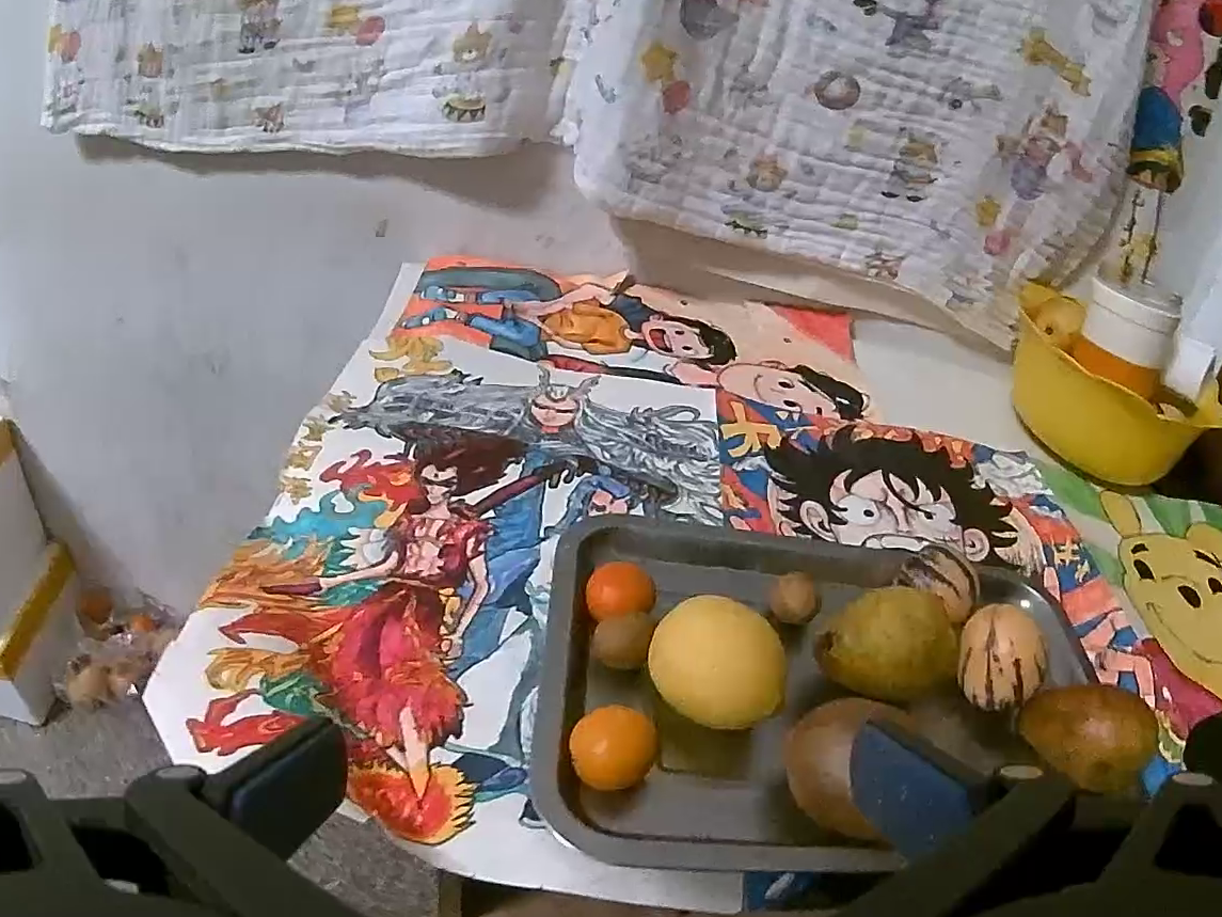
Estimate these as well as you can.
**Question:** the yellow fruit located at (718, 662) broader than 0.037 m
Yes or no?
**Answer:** yes

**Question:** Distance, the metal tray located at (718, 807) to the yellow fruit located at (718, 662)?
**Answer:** 0.060 m

